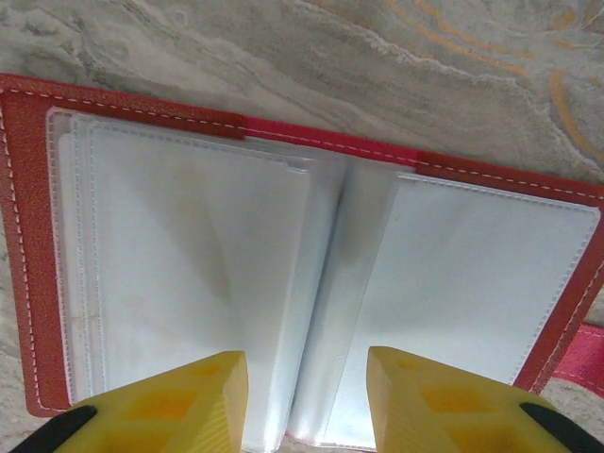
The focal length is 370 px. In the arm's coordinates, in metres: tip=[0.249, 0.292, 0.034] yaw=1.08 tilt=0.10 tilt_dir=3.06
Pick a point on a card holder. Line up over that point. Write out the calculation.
Card holder: pixel (192, 238)
Spot straight below the gripper: (308, 334)
Offset right in the image: about -0.030 m
Offset up in the image: about 0.031 m
Image right, in the arm's axes = (cos(yaw), sin(yaw)) = (cos(1.08), sin(1.08)) = (0.471, 0.882)
Image up, in the arm's axes = (-sin(yaw), cos(yaw)) = (-0.882, 0.471)
Move = offset right * image right + offset up * image up = -0.030 * (0.471, 0.882) + 0.031 * (-0.882, 0.471) = (-0.041, -0.012) m
Goal = tip + move = (0.249, 0.292) + (-0.041, -0.012) = (0.208, 0.280) m
Distance to move = sqrt((-0.041)^2 + (-0.012)^2) = 0.043 m
Lined up to begin with (within 0.02 m)? 0.043 >= 0.02, so no
